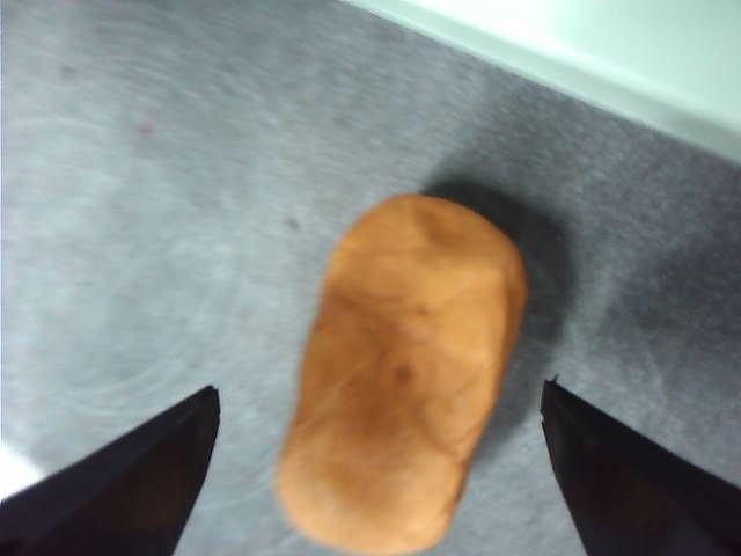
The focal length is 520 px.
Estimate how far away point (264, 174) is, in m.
0.175
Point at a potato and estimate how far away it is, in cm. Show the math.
Location: (412, 336)
Opposite edges: (306, 349), (493, 403)
Size in pixels = √((493 - 306)² + (403 - 349)²) = 195 px
Actual size ≈ 4.5 cm
Depth = focal length × actual size / size in pixels = 520 × 4.5 / 195 = 12.0 cm
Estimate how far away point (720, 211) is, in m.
0.136
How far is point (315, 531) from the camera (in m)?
0.125
